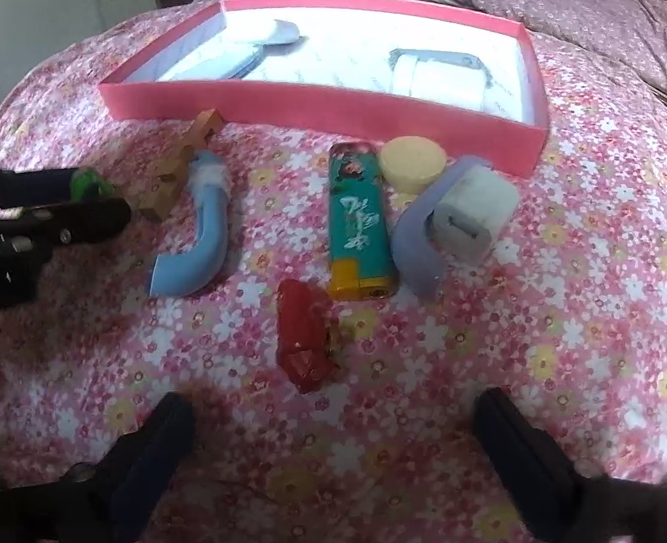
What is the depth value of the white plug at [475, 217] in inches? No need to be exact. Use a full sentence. The white plug at [475, 217] lies at roughly 5 inches from the camera.
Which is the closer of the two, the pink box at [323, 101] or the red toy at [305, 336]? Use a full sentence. The pink box at [323, 101] and the red toy at [305, 336] differ in depth, and the closer of them is the red toy.
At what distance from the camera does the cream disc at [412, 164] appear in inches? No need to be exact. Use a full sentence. Along the camera's viewing axis, the cream disc at [412, 164] is 6 inches out.
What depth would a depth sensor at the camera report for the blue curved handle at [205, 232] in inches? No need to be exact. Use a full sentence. The blue curved handle at [205, 232] has a depth from the camera of 5 inches.
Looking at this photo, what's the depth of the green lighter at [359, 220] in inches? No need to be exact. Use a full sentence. In camera coordinates, the green lighter at [359, 220] has a depth of 6 inches.
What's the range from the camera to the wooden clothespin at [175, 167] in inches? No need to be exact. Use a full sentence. The wooden clothespin at [175, 167] has a depth from the camera of 6 inches.
